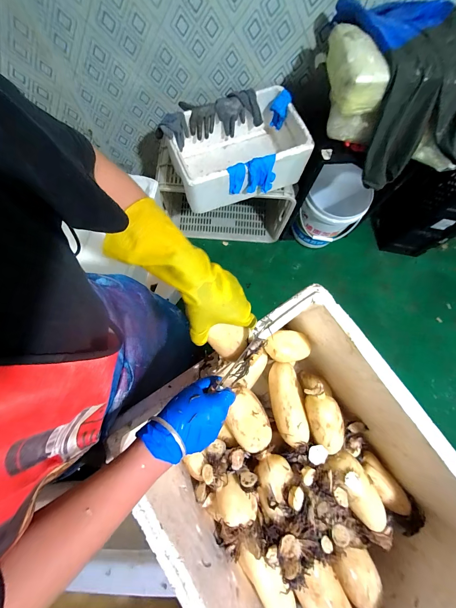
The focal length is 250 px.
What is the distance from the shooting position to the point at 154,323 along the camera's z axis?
1.606 feet

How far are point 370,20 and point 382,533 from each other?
1.19 m

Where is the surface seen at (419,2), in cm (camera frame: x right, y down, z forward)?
(52.1, -82.1, 68.3)

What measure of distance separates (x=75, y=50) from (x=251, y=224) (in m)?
0.90

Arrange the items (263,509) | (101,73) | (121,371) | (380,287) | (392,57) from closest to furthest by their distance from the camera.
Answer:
(121,371) < (263,509) < (392,57) < (101,73) < (380,287)

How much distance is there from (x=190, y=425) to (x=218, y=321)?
0.13m

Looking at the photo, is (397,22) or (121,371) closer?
(121,371)

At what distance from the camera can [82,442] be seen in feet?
0.79

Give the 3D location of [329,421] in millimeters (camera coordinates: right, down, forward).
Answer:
(198, 227, 488)

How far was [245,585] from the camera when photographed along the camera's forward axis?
455mm

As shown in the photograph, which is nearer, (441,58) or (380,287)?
(441,58)

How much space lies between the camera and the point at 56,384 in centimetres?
18.3

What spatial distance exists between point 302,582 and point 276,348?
0.39 metres

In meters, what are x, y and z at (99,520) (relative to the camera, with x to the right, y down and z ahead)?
(-0.127, 0.214, 0.249)

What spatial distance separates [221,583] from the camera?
402 mm

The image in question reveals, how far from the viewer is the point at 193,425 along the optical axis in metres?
0.31

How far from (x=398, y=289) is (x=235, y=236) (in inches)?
34.20

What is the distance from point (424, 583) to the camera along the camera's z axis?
17.30 inches

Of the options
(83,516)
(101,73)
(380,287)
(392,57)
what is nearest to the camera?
(83,516)

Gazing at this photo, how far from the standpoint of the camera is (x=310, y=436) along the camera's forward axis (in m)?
0.52

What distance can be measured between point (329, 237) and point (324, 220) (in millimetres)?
124

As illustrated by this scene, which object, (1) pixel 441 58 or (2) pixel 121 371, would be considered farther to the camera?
(1) pixel 441 58

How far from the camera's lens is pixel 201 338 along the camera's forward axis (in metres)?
0.35
